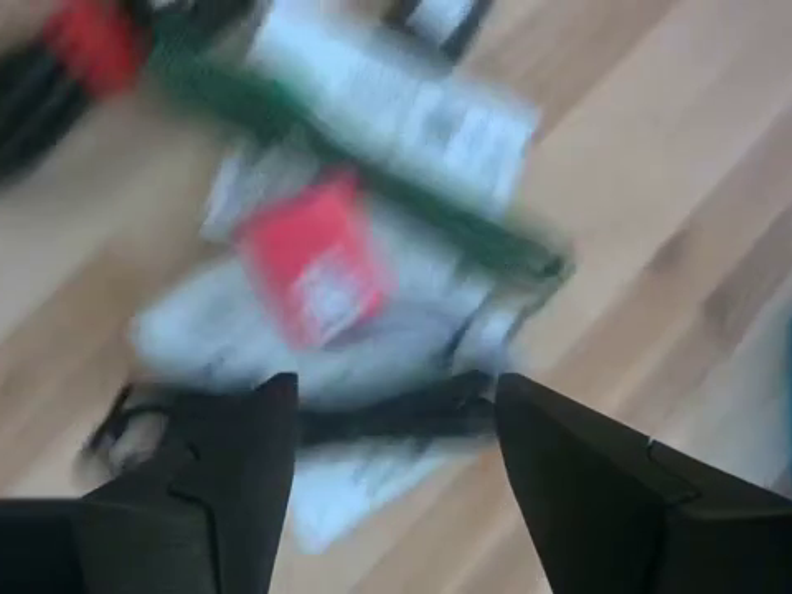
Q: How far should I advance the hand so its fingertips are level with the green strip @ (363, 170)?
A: About 95 millimetres
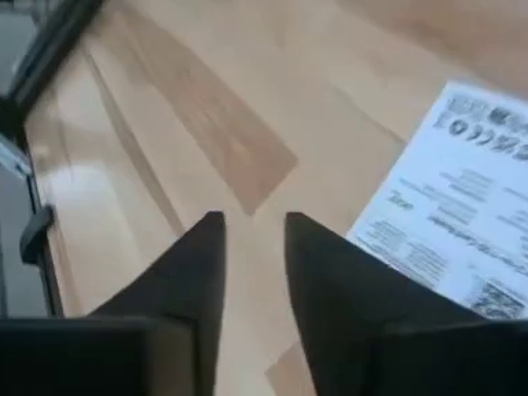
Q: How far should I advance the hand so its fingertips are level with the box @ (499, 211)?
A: About 54 millimetres
